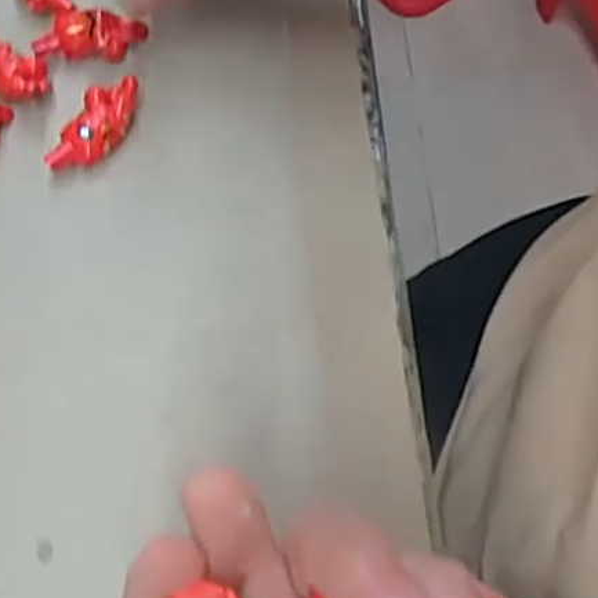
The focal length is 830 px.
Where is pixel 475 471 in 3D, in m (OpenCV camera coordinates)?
(0.068, 0.066, 0.334)

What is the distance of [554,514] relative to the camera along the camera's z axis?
27.3cm

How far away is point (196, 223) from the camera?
0.959ft

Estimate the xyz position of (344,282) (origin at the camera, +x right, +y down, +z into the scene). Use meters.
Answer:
(0.015, -0.006, 0.290)

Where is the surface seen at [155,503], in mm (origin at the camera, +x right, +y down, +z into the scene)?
(-44, 62, 254)

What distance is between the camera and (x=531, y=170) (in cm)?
109.0

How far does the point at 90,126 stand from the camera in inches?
11.26

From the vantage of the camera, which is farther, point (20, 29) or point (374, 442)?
point (20, 29)

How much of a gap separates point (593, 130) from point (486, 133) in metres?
0.129

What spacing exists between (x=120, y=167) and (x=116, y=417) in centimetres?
9.1

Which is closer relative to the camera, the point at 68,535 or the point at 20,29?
the point at 68,535

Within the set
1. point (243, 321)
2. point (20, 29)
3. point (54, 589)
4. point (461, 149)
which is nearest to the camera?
point (54, 589)

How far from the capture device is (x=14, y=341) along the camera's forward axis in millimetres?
275

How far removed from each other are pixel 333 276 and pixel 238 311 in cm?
3.5

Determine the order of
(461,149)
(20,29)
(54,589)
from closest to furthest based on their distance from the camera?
(54,589)
(20,29)
(461,149)

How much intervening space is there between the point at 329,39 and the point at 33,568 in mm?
218

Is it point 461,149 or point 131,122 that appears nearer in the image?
point 131,122

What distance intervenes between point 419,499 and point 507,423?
6.8 cm

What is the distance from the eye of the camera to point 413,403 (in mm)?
278

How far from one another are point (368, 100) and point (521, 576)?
0.174 meters

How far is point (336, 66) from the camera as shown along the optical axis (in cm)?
32.2

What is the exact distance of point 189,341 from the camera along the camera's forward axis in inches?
10.83

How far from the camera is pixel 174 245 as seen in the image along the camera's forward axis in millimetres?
288
